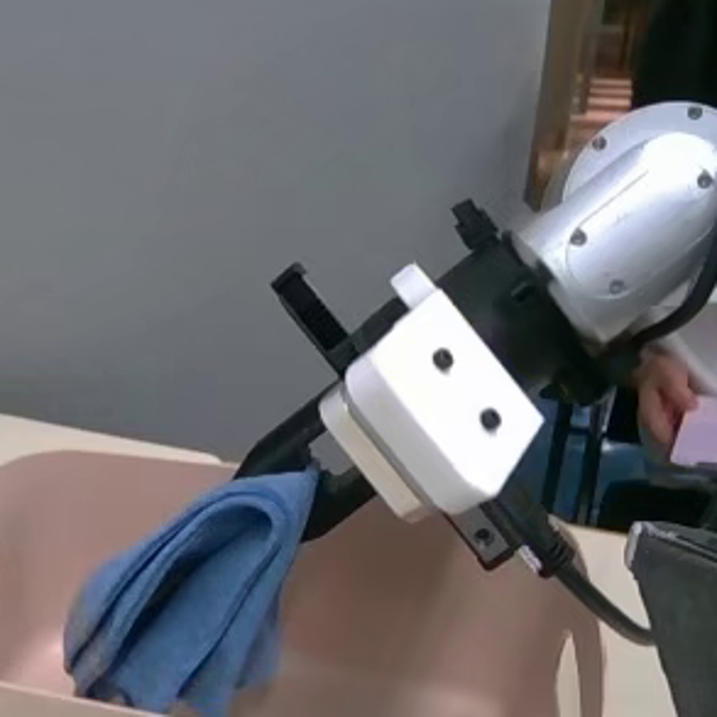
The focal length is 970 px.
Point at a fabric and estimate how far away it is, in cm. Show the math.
Position in the image: (172, 622)
Edge pixels: (107, 563), (277, 600)
Apparent size = sqrt((277 - 107)^2 + (600 - 563)^2) = 174 px
Real size: about 5.5 cm
Distance = focal length * real size / apparent size = 970 * 5.5 / 174 = 30.7 cm
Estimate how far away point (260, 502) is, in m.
0.28
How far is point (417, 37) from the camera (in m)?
0.56
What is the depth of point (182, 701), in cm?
32.3
